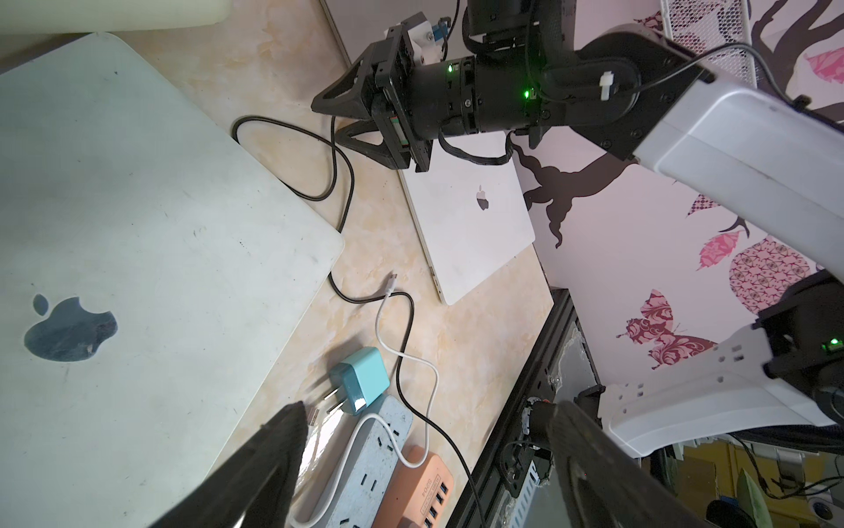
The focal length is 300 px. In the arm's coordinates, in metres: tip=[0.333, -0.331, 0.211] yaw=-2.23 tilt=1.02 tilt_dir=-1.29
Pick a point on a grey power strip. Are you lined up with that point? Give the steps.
Grey power strip: pixel (373, 459)
Spot straight below the gripper: (255, 383)
Offset right in the picture ≈ 0.104 m
Offset up in the picture ≈ -0.065 m
Picture right, in the arm's axes = (cos(yaw), sin(yaw)) = (cos(-2.23), sin(-2.23)) = (-0.612, -0.790)
Picture up, in the arm's axes = (-sin(yaw), cos(yaw)) = (0.790, -0.612)
Move = offset right · picture right + offset up · picture up = 0.104 · (-0.612, -0.790) + (-0.065) · (0.790, -0.612) = (-0.115, -0.042) m
Goal = tip + move = (0.333, -0.331) + (-0.115, -0.042) = (0.218, -0.373) m
Distance to move = √((-0.115)² + (-0.042)²) = 0.122 m
Lined up (within 0.02 m)? 0.122 ≥ 0.02, so no
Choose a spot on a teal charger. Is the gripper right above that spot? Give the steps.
Teal charger: pixel (358, 375)
Spot straight below the gripper: (255, 383)
Offset right in the picture ≈ 0.082 m
Offset up in the picture ≈ 0.002 m
Picture right, in the arm's axes = (cos(yaw), sin(yaw)) = (cos(-2.23), sin(-2.23)) = (-0.612, -0.790)
Picture up, in the arm's axes = (-sin(yaw), cos(yaw)) = (0.790, -0.612)
Move = offset right · picture right + offset up · picture up = 0.082 · (-0.612, -0.790) + 0.002 · (0.790, -0.612) = (-0.049, -0.066) m
Goal = tip + move = (0.333, -0.331) + (-0.049, -0.066) = (0.284, -0.397) m
Distance to move = √((-0.049)² + (-0.066)²) = 0.082 m
Lined up (within 0.02 m)? 0.082 ≥ 0.02, so no
